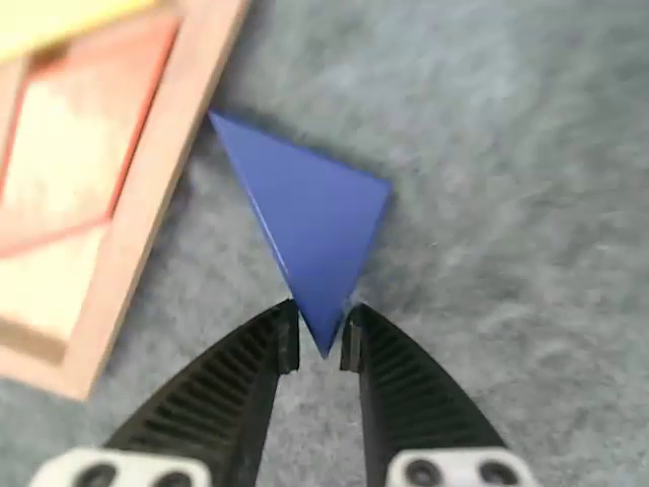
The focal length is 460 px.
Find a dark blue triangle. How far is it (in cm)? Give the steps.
Location: (305, 217)
Opposite edges: (265, 234), (384, 179)
Size in pixels = √((384 - 265)² + (234 - 179)²) = 131 px
Physical size ≈ 3.3 cm
Depth = focal length · physical size / size in pixels = 460 · 3.3 / 131 = 11.6 cm
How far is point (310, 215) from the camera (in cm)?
11.5
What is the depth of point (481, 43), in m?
0.113
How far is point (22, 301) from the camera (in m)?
0.134
